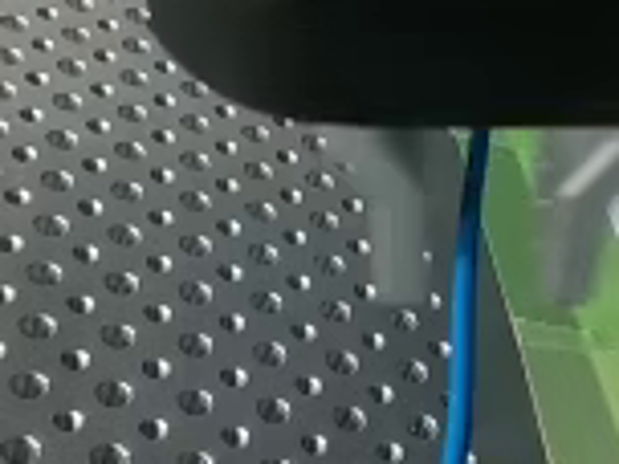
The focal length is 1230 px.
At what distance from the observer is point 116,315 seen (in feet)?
1.074

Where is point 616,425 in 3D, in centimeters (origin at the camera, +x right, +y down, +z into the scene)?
(8.6, 5.4, 34.3)

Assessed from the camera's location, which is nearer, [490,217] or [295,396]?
[295,396]

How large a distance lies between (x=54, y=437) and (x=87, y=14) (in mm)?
190

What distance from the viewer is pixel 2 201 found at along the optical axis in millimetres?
351

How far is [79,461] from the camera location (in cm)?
28.9

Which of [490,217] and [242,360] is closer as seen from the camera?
[242,360]

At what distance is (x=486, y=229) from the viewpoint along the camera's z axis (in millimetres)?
399

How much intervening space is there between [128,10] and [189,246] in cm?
12.3

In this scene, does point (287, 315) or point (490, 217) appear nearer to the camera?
point (287, 315)

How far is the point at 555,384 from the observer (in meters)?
0.349

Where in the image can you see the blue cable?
(458,396)

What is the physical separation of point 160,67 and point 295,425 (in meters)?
0.161

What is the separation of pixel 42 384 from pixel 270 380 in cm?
5.7

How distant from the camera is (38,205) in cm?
35.3

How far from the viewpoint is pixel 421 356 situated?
13.54 inches

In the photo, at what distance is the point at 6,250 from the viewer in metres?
0.342

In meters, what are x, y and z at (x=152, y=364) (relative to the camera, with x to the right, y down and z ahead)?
(-0.040, 0.034, 0.319)
